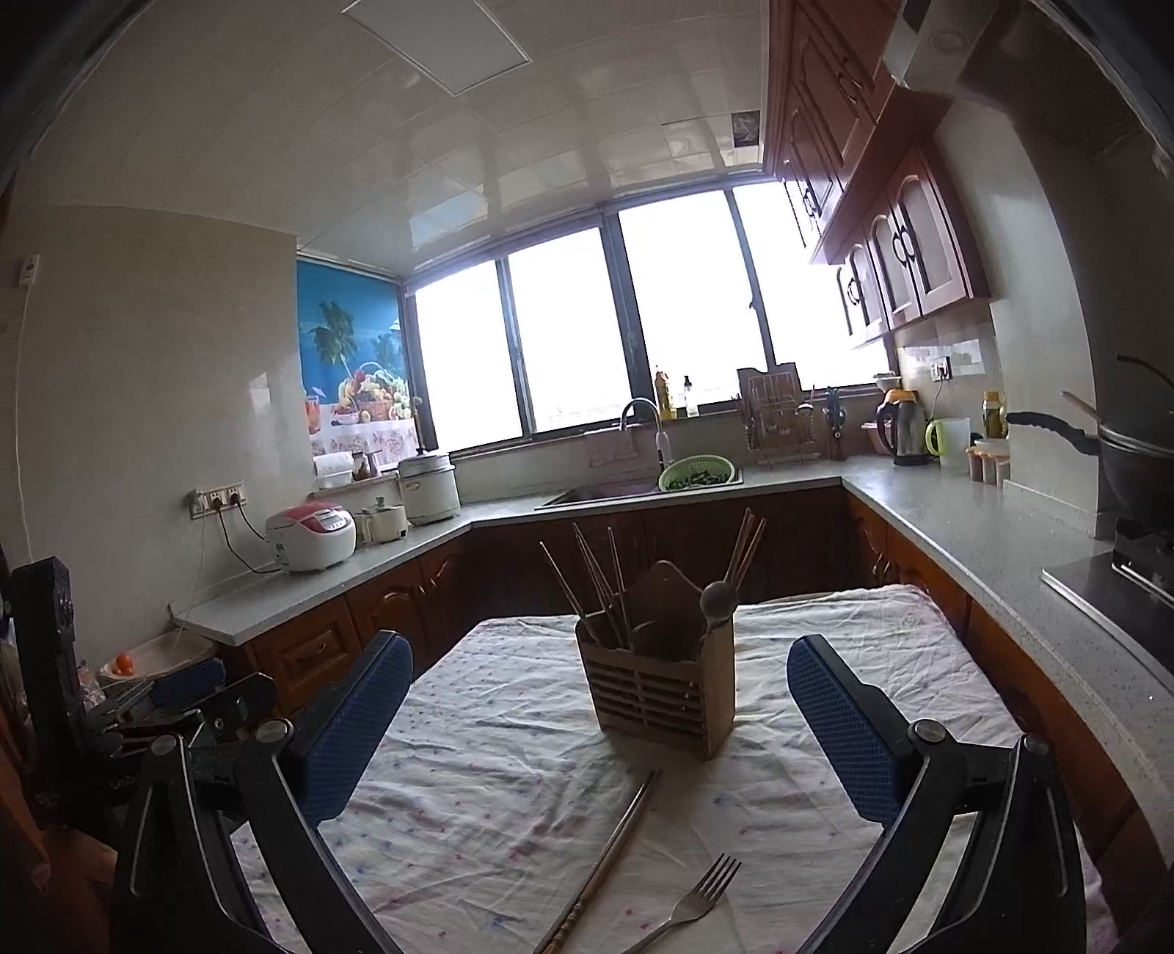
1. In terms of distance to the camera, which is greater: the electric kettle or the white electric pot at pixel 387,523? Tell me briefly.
Looks like the white electric pot.
